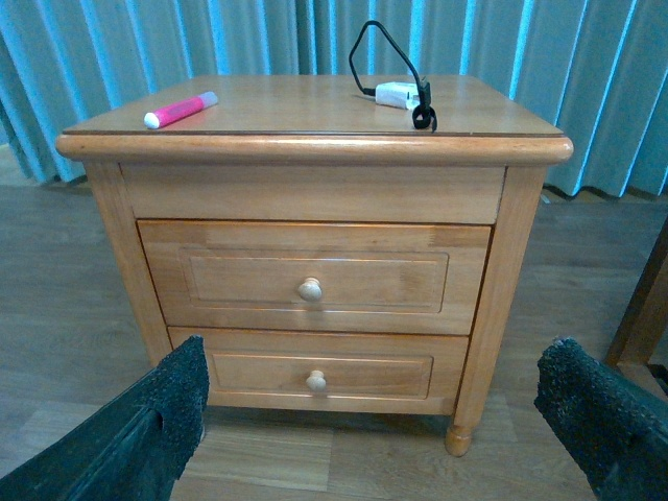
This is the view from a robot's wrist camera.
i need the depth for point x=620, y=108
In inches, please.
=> 53.0
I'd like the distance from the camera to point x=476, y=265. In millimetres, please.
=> 435
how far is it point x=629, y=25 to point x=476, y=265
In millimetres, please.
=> 1280
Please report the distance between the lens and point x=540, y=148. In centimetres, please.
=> 36.3
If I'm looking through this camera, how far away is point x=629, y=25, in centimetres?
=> 122.5
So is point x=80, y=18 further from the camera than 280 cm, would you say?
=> no
